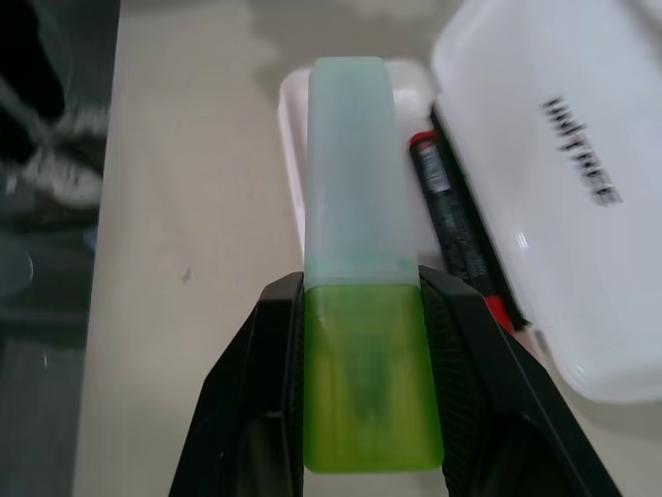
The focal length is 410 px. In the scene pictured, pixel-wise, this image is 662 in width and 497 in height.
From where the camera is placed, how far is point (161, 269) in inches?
8.24

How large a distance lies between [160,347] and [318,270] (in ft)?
0.436

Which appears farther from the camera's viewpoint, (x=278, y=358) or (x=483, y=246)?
(x=483, y=246)

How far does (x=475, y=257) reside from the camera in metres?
0.188

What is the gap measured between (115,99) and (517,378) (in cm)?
28.9

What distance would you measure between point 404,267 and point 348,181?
0.088 ft

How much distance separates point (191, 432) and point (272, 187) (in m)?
0.179

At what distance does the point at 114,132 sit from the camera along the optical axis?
25.2 cm

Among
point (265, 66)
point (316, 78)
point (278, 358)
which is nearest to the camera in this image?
point (278, 358)

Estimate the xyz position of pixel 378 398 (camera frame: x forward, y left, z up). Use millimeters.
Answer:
(76, -10, -28)

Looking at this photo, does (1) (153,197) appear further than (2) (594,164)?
Yes

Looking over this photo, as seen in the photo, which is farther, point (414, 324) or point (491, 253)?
point (491, 253)

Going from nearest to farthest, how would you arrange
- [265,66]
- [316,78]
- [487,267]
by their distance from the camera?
[316,78] < [487,267] < [265,66]

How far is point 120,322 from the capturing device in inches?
7.76

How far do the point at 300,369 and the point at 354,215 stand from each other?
0.040 meters

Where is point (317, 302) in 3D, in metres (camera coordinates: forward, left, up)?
(0.086, 0.002, -0.011)

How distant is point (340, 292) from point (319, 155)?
0.039 metres

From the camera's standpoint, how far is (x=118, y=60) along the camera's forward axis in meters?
0.282

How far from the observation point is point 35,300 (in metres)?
0.365

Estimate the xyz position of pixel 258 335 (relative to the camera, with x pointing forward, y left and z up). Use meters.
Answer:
(0.070, 0.012, -0.015)

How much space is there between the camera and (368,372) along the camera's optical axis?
78 millimetres

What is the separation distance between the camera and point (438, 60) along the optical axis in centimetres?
23.4

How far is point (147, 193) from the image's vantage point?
0.758 ft
